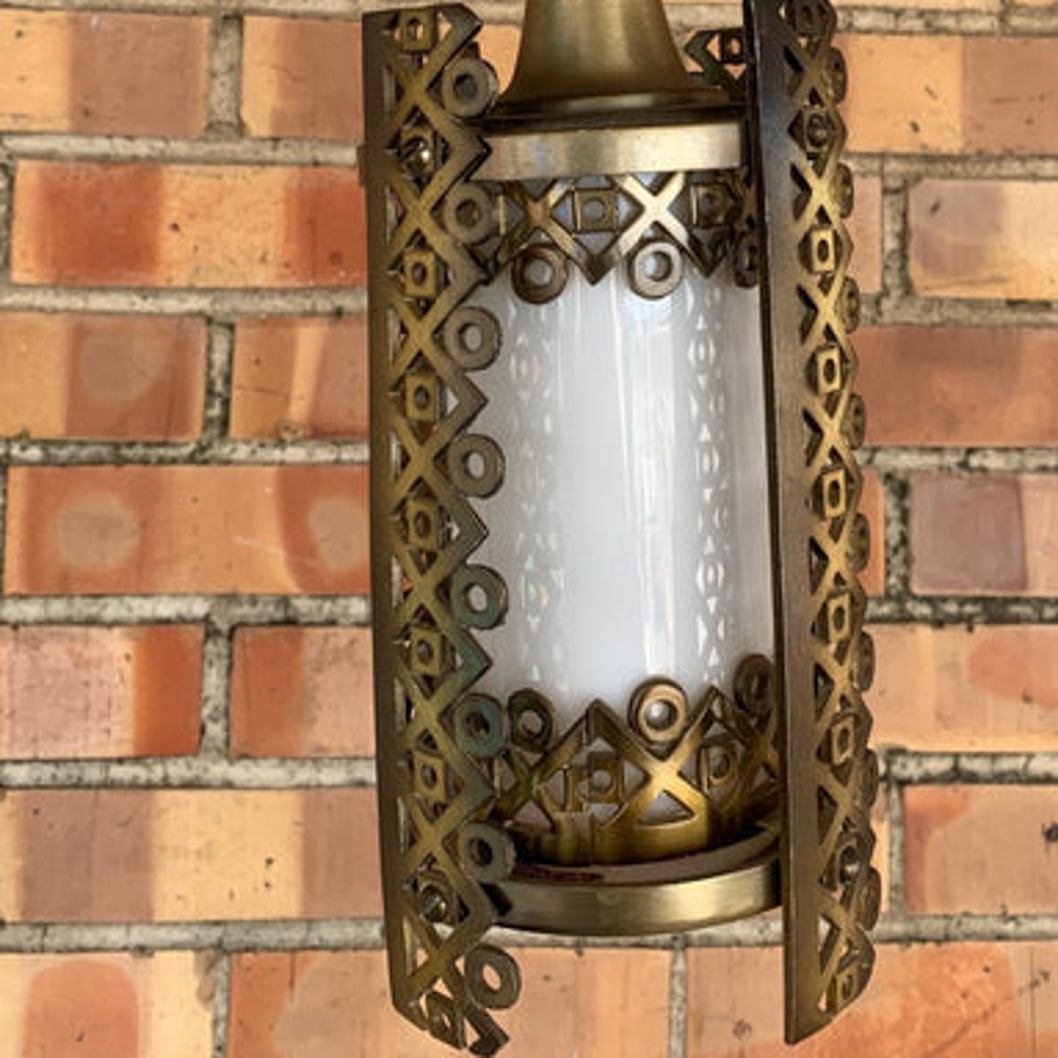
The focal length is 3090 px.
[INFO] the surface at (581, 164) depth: 0.78 m
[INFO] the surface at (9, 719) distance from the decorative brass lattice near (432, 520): 0.38 m
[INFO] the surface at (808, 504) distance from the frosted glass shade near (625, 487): 0.05 m
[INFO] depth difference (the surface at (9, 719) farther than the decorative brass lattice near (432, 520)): 0.32 m
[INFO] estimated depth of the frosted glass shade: 0.79 m
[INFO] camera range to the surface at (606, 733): 0.79 m
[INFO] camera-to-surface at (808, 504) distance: 0.79 m
